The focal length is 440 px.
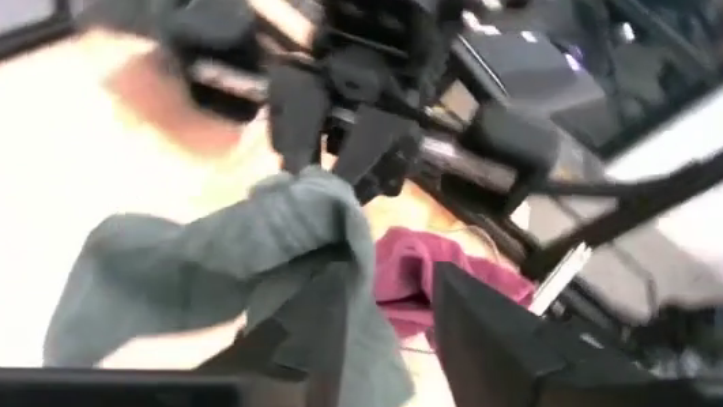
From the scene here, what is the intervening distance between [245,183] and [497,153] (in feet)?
1.339

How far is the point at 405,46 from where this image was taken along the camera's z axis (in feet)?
0.694

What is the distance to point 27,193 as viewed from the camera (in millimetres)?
405

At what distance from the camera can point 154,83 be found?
1.832 ft

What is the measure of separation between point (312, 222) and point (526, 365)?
8.2cm

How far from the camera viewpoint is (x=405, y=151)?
8.27 inches

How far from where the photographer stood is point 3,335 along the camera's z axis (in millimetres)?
338

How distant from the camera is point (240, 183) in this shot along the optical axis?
555 mm

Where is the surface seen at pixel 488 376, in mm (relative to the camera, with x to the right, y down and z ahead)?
(21, 29, 75)

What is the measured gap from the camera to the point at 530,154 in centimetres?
20.9

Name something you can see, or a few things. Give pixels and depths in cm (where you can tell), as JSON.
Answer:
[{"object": "tabletop", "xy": [7, 202], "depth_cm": 39.1}, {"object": "gray hat", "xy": [225, 283]}]

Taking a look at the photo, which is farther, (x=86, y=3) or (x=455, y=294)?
(x=86, y=3)

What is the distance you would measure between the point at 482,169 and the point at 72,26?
0.553 metres

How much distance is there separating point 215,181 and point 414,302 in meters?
0.292

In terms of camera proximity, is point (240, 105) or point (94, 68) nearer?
point (240, 105)

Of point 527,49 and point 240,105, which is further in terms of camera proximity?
point 527,49

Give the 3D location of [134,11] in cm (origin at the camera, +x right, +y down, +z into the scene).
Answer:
(-23.5, -19.8, 44.0)

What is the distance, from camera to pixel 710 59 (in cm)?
293.5
